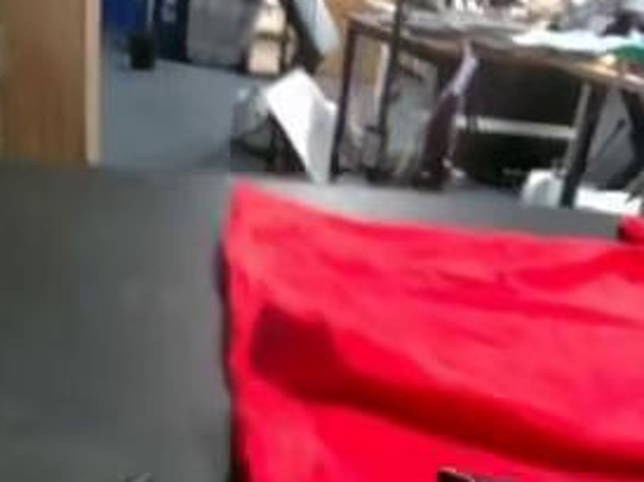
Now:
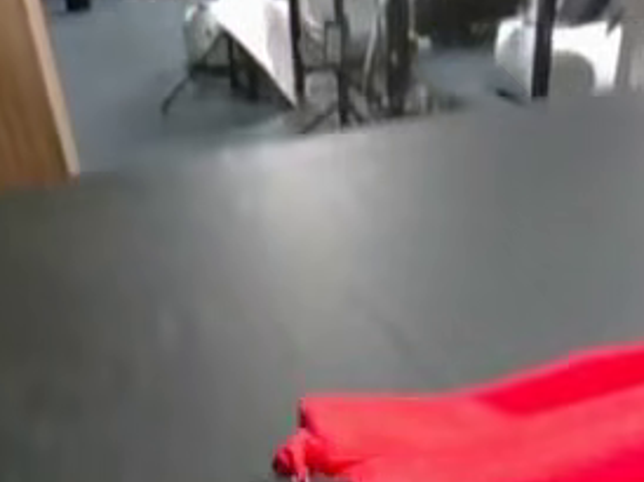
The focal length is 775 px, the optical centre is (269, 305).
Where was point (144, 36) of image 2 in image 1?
[196, 105]
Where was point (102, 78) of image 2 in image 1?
[145, 132]
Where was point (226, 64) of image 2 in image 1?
[266, 148]
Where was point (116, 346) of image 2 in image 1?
[78, 300]
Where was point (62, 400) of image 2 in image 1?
[11, 330]
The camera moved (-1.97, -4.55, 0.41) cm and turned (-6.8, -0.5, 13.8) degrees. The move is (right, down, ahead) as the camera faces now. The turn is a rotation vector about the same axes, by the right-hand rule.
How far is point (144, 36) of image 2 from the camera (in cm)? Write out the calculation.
Same point in image 1: (196, 105)
Lens distortion: small
Without the rotation = (196, 105) rotated by (6.8, 0.5, -13.8) degrees = (142, 28)
Disparity in y = 28 - 36 = -8 px, too small to triangulate
Depth ≈ 456.1 cm
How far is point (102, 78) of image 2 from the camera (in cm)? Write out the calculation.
Same point in image 1: (145, 132)
Lens distortion: small
Without the rotation = (145, 132) rotated by (6.8, 0.5, -13.8) degrees = (98, 69)
Disparity in y = 69 - 78 = -9 px, too small to triangulate
Depth ≈ 386.9 cm
